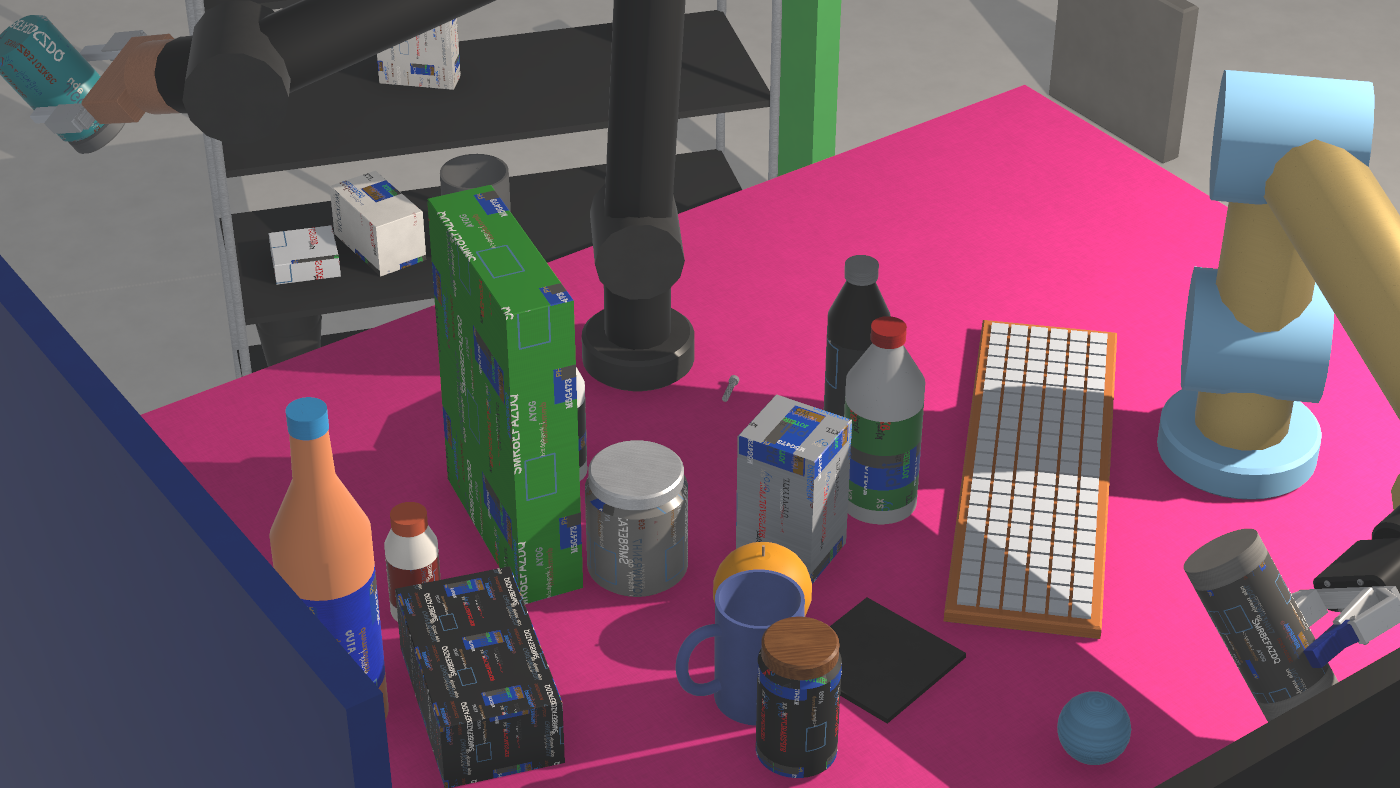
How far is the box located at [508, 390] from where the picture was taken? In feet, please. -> 6.3 feet
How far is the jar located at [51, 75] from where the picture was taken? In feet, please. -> 6.8 feet
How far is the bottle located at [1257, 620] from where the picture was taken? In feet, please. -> 5.5 feet
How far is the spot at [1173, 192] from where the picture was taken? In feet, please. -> 8.5 feet
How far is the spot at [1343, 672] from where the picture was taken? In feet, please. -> 6.5 feet
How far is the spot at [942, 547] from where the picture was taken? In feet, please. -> 7.0 feet
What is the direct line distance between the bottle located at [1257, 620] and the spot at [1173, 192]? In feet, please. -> 3.3 feet
